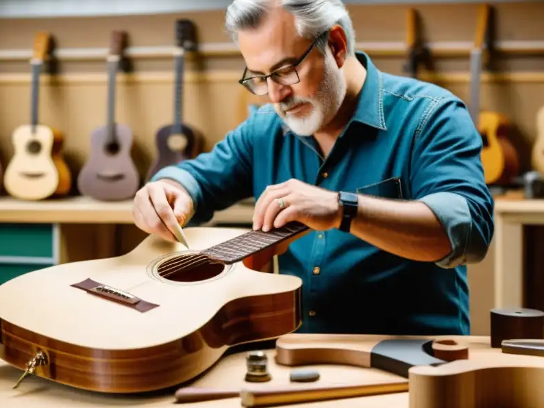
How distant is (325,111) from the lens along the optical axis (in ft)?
5.22

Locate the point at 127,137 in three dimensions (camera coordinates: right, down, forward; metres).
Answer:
(-0.68, -0.31, 3.53)

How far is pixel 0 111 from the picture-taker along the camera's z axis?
3871 mm

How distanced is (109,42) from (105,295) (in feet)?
9.13

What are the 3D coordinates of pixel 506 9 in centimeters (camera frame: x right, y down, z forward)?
(108, -90, 345)

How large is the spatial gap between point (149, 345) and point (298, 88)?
72 centimetres

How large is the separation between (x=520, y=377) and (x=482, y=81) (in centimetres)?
270

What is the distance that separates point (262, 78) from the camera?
1.54 m

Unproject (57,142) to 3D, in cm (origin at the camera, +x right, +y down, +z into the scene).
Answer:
(-103, -29, 360)

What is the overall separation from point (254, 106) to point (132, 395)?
2.47 m

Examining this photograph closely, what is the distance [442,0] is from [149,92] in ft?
4.86

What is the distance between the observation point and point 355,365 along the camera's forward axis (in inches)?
46.2

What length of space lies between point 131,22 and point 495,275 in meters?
2.11

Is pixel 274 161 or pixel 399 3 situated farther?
pixel 399 3

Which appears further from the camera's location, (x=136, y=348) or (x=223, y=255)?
(x=223, y=255)

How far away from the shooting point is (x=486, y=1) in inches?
137

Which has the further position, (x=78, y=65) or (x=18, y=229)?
(x=78, y=65)

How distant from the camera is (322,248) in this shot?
1643 millimetres

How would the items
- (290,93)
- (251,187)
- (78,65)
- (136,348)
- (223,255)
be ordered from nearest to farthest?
1. (136,348)
2. (223,255)
3. (290,93)
4. (251,187)
5. (78,65)

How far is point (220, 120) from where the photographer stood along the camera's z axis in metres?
3.67

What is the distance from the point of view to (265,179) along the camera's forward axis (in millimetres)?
1836

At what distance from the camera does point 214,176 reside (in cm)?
187

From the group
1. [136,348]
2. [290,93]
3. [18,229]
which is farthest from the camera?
[18,229]
